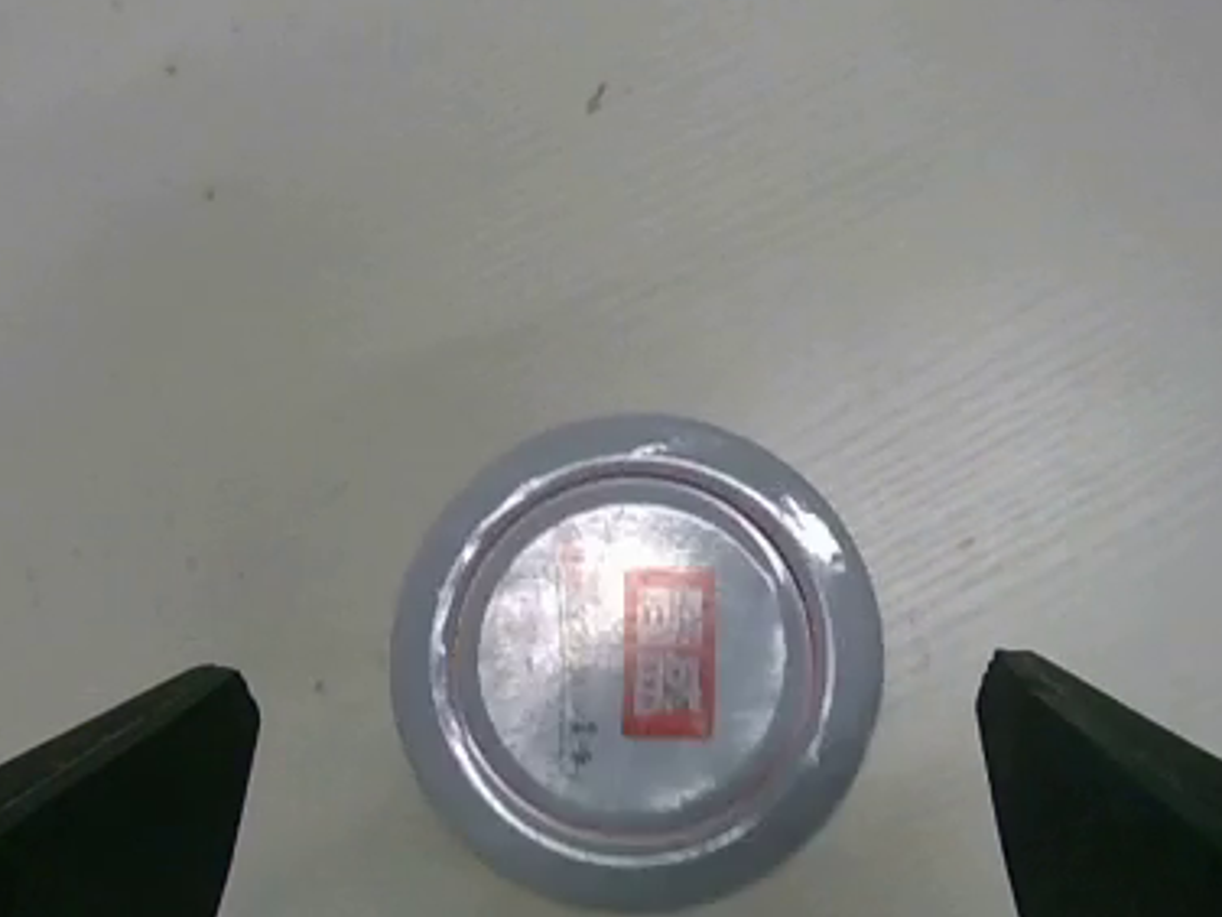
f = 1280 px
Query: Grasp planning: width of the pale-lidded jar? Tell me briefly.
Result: That'd be about 6.0 centimetres.
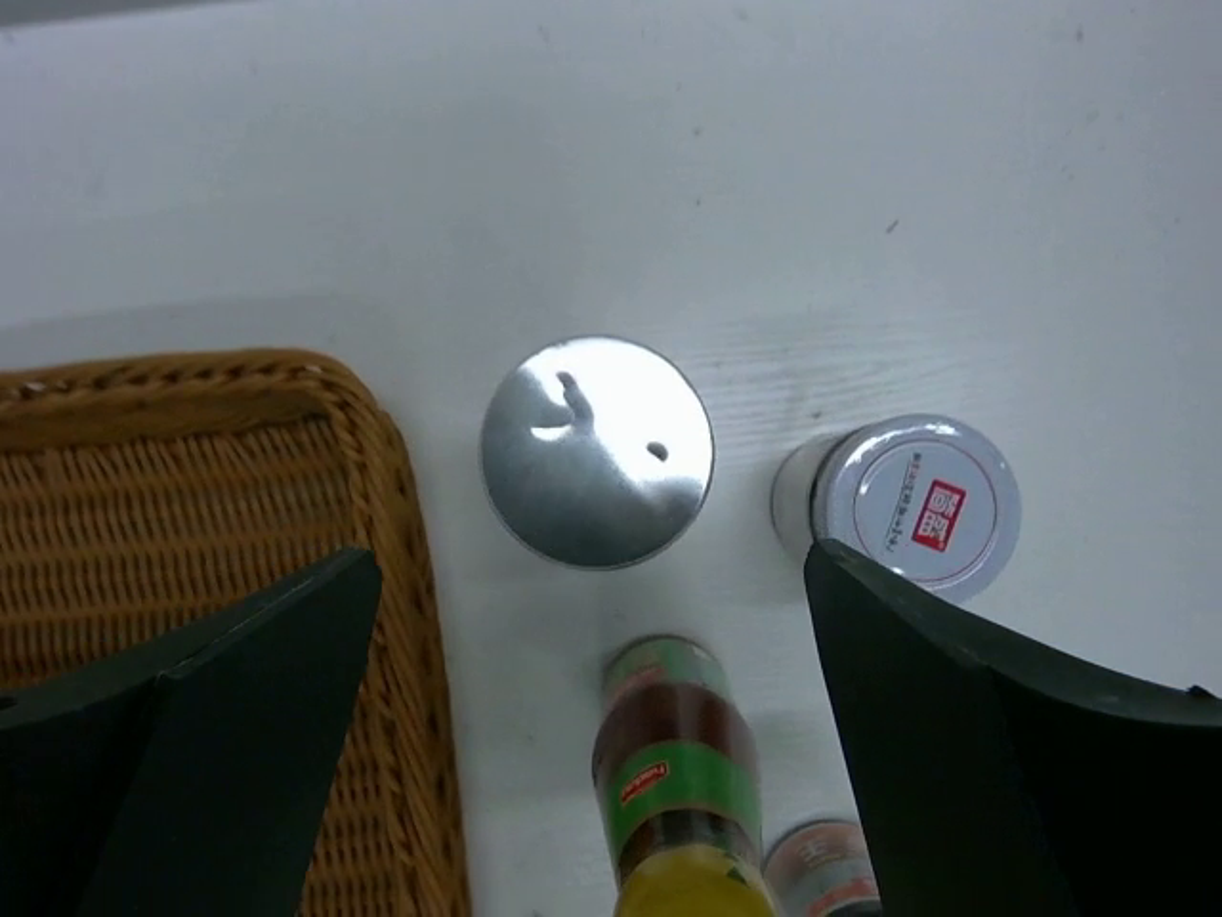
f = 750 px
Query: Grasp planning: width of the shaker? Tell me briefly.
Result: That'd be about 5.8 centimetres.
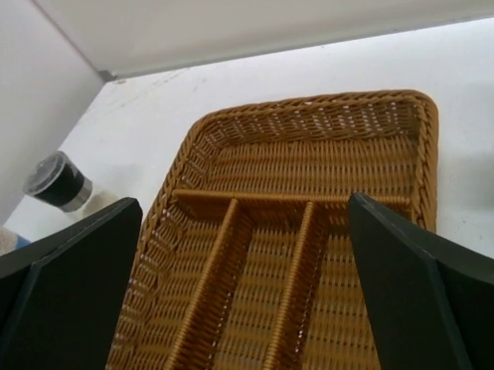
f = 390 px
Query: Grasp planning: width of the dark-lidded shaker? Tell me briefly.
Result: That'd be about 7.1 centimetres.
